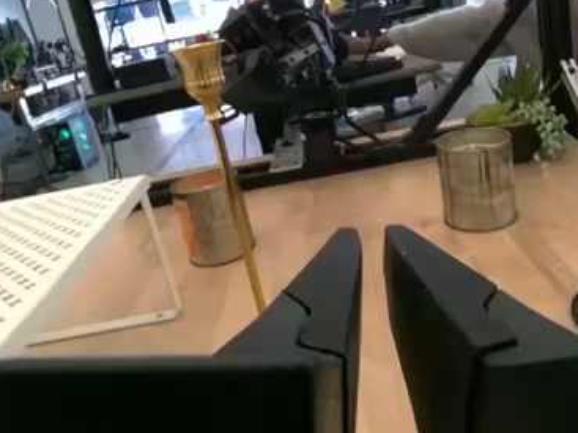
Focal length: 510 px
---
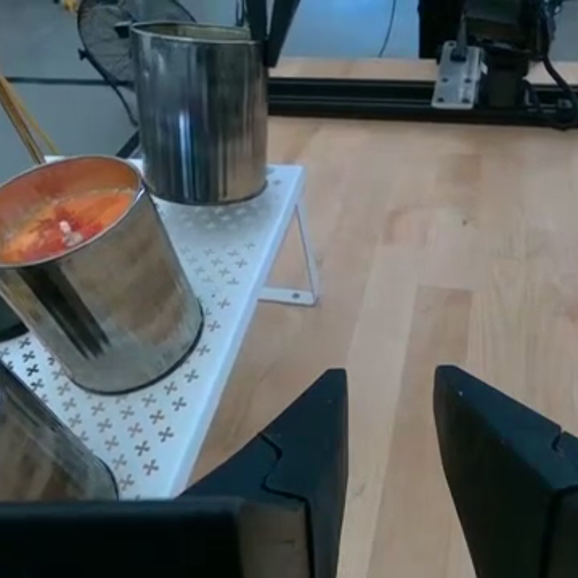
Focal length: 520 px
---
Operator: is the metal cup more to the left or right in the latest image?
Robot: left
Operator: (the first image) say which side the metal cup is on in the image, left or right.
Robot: right
